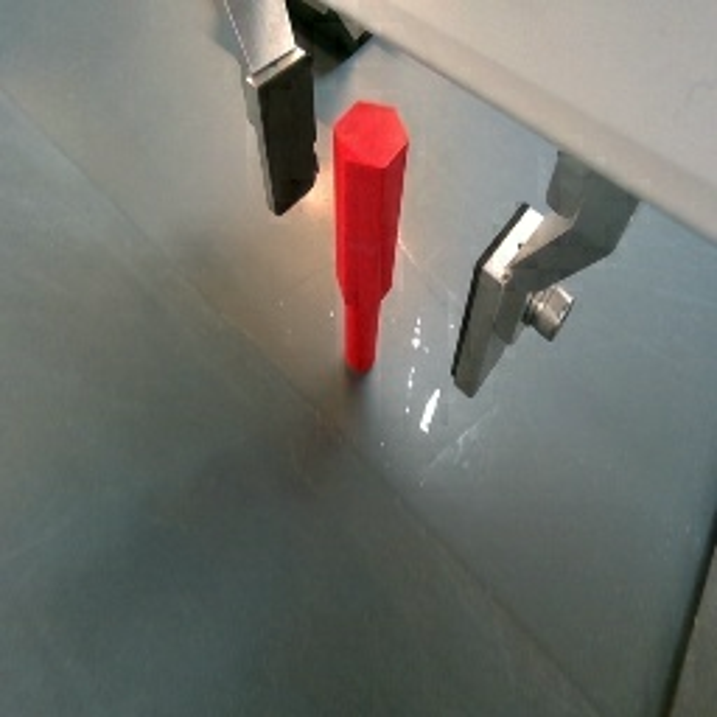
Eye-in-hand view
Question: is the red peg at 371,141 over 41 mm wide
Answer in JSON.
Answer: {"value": false}

